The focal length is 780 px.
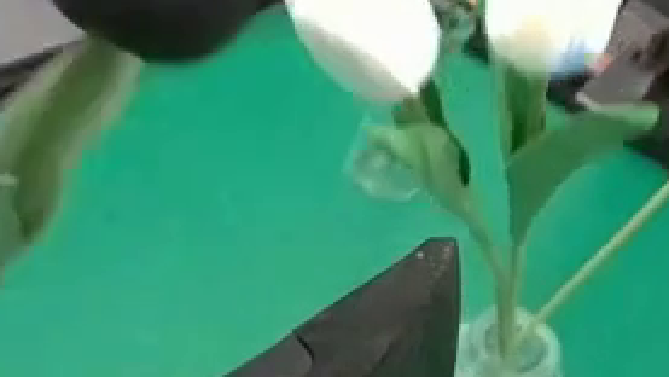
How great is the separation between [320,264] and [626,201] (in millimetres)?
297

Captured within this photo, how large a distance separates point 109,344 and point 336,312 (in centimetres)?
37.6

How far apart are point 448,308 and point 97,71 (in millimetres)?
88

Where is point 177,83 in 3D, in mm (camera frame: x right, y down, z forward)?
(-111, -78, 612)

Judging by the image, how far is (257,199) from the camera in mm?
541

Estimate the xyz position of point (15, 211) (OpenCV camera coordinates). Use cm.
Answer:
(-5.7, 0.4, 16.1)

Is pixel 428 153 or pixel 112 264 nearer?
pixel 428 153

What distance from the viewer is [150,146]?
554mm

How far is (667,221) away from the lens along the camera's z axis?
2.109 feet

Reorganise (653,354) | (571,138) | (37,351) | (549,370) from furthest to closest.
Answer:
(653,354)
(37,351)
(549,370)
(571,138)

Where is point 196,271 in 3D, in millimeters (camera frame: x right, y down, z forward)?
(-76, 48, 484)

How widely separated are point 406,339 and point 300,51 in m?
0.622

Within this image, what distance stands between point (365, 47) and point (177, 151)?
0.391 m

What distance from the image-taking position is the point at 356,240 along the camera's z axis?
0.535m

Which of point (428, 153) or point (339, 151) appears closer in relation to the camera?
point (428, 153)

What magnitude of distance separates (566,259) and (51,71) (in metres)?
0.481

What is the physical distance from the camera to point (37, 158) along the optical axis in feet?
0.536

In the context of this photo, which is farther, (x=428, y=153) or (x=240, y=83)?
(x=240, y=83)

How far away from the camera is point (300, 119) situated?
0.617 metres

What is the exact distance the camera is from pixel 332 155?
59.5 cm

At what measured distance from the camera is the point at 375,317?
82 millimetres

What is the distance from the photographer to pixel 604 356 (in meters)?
0.506

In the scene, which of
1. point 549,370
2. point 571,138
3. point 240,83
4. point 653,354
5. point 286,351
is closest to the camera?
point 286,351
